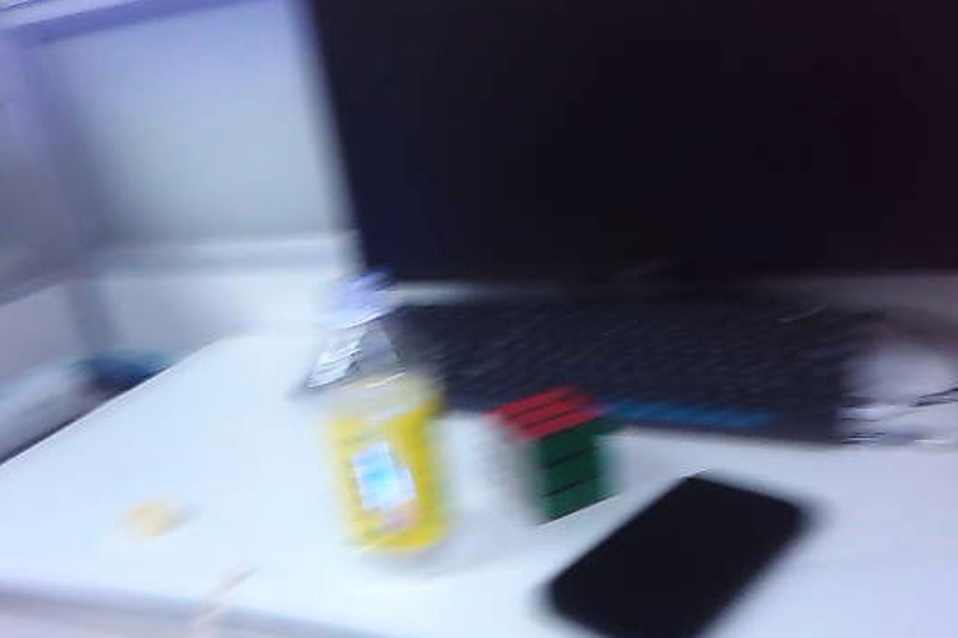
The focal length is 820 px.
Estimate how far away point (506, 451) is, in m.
0.519
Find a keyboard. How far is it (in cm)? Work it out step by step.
Pixel: (706, 366)
Opposite edges: (402, 339), (849, 376)
Span in the image = √((849 - 402)² + (376 - 339)²) = 449 px
True span ≈ 36.1 cm
Depth = focal length × true span / span in the image = 820 × 36.1 / 449 = 65.9 cm
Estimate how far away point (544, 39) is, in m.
0.612
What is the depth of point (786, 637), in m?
0.384
